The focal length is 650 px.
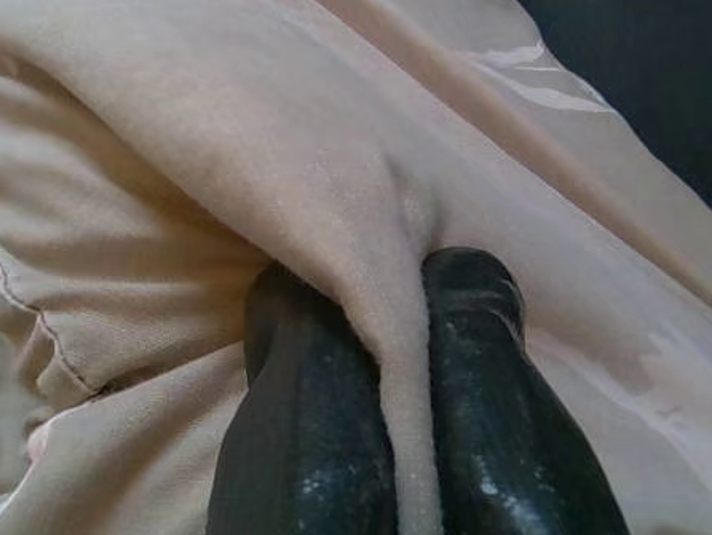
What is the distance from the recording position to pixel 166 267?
101mm

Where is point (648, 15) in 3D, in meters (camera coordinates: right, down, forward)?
(0.201, -0.173, 0.438)

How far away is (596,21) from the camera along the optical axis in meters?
0.473

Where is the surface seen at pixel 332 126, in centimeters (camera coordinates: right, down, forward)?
(-0.3, -2.0, 9.0)

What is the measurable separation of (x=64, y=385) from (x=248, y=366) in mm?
55

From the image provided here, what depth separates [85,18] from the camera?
111 millimetres

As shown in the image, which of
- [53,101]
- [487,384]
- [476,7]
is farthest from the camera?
[476,7]

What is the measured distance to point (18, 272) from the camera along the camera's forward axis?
0.384ft

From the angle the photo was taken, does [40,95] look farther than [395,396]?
Yes

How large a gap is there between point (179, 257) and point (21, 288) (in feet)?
0.121

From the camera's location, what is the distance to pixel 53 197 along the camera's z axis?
0.114 m

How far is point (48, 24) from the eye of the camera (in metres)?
0.114

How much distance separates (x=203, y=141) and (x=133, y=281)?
31mm

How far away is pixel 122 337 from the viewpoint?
0.104 metres

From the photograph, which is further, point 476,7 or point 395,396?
point 476,7

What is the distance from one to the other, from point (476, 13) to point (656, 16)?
5.03 inches

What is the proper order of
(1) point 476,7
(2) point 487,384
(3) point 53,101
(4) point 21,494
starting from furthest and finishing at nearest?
(1) point 476,7, (3) point 53,101, (4) point 21,494, (2) point 487,384

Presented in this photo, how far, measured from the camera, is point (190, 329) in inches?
3.91

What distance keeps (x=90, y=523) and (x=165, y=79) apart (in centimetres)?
6.5

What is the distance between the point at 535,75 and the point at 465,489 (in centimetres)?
37.7

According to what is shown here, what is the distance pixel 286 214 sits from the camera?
0.074 metres

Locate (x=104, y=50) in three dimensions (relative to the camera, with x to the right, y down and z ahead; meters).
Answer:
(-0.041, -0.036, 0.102)

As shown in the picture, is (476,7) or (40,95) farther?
(476,7)
